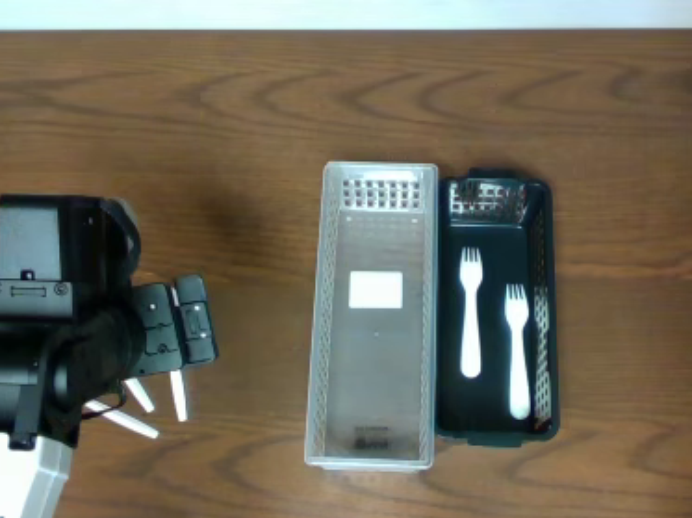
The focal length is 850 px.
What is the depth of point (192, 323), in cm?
62.9
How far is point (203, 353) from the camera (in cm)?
63.2
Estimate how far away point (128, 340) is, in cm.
57.5
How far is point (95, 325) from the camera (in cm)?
53.0
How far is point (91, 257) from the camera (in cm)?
51.2
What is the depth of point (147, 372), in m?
0.614
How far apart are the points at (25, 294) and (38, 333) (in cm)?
5.5
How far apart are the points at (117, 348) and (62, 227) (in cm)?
9.8
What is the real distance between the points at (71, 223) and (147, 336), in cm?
13.1
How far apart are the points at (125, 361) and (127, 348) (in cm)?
1.0
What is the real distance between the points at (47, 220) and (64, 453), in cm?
13.2
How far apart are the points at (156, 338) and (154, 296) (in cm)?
3.1
